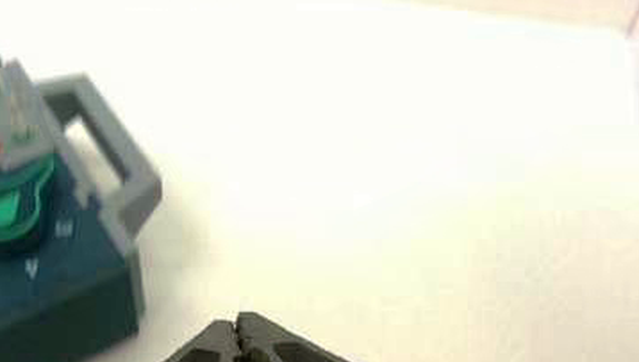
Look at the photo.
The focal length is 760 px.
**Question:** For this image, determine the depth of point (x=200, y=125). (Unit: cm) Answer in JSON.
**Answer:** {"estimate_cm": 62.3}

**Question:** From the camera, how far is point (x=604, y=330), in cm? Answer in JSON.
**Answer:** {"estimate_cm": 54.0}

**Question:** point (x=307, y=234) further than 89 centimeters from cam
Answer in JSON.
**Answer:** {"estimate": false}

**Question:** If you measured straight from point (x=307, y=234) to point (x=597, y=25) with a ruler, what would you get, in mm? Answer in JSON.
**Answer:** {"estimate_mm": 369}

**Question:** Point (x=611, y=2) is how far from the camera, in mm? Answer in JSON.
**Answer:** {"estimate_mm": 731}

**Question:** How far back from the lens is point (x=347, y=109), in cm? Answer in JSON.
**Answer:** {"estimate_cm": 65.4}

